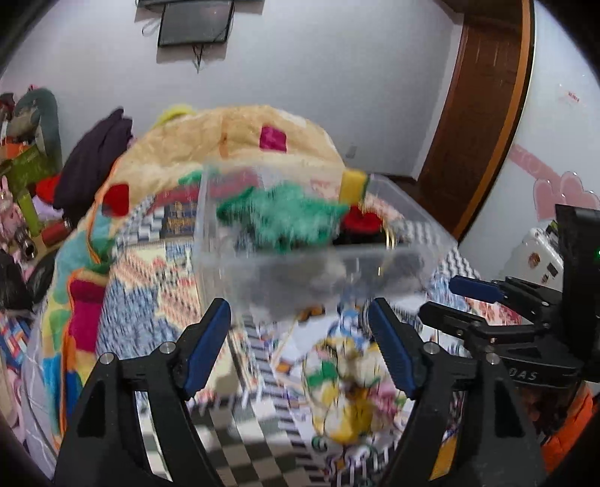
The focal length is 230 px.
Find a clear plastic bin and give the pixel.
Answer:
(240, 270)

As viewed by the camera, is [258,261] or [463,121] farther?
[463,121]

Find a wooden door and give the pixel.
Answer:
(483, 105)

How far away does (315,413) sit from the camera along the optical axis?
5.01 inches

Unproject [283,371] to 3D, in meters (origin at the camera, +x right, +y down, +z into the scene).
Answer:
(-0.013, 0.097, 0.153)

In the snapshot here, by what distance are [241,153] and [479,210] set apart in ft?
4.15

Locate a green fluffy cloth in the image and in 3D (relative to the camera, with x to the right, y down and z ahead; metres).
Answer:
(284,221), at (-0.010, -0.013, 0.146)

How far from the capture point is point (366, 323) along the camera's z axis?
0.20m

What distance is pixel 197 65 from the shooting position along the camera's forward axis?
36.70 inches

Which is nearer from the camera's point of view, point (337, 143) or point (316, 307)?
point (316, 307)

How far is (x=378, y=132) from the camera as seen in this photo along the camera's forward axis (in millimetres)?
1691

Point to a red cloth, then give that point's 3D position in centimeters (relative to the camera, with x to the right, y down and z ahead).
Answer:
(362, 222), at (5.8, -1.8, 21.1)

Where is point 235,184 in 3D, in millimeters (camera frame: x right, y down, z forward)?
(-77, -69, 260)

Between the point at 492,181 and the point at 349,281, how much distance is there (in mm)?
1275

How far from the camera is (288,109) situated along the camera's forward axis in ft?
4.41

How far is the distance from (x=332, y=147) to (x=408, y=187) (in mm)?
1646

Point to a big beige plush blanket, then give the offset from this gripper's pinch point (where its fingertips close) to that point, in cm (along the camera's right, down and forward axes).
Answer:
(233, 138), offset (-18.6, -32.1, 44.2)

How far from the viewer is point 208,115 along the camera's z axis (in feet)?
1.87

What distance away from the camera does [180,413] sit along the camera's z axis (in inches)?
1.68

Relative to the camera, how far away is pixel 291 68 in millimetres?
1142

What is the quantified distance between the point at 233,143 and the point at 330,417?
2.067 feet

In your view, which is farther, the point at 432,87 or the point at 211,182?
the point at 432,87
